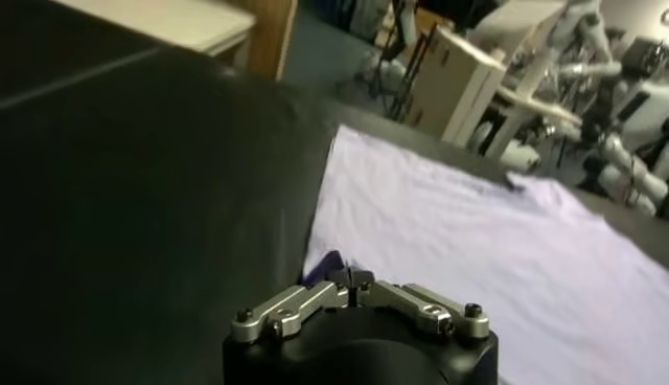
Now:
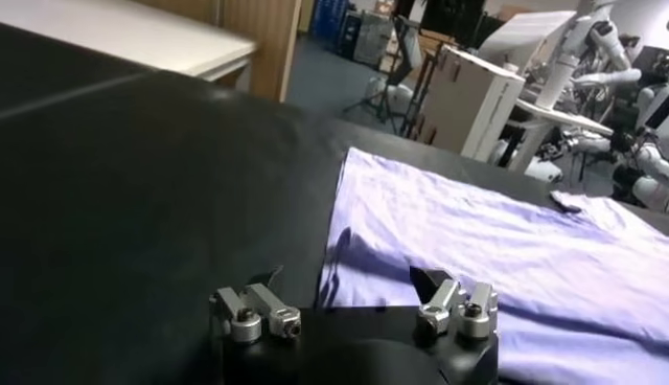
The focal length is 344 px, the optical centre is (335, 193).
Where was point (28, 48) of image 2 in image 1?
[57, 20]
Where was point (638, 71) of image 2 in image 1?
[618, 64]
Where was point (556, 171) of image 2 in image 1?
[535, 156]
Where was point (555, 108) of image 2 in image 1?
[533, 97]
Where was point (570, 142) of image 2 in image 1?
[548, 130]
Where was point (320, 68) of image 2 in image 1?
[314, 39]
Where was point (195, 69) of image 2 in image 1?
[202, 44]
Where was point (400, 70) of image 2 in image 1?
[395, 46]
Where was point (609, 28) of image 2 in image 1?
[597, 20]
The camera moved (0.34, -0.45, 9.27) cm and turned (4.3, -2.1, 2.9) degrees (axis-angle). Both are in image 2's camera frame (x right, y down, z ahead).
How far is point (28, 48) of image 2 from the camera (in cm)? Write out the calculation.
In image 1: (57, 20)
Lens distortion: small
With the camera's turn undone = (57, 20) rotated by (-4.3, 2.1, -2.9) degrees = (78, 68)
Parallax in x = 78 − 28 = 50 px
Pixels from centre = 78 − 335 = -257 px
Depth = (focal length × move right − pixels from centre × move ahead) / parallax = (344 × 0.34 − (-257) × 9.27) / 50 = (116.96 − (-2382.39)) / 50 = 2499.35 / 50 = 50.0 cm
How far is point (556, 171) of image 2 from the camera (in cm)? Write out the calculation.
In image 1: (535, 156)
Lens distortion: small
With the camera's turn undone = (535, 156) rotated by (-4.3, 2.1, -2.9) degrees = (549, 171)
Parallax in x = 549 − 556 = -7 px, too small to triangulate
Estimated depth ≈ 271.1 cm
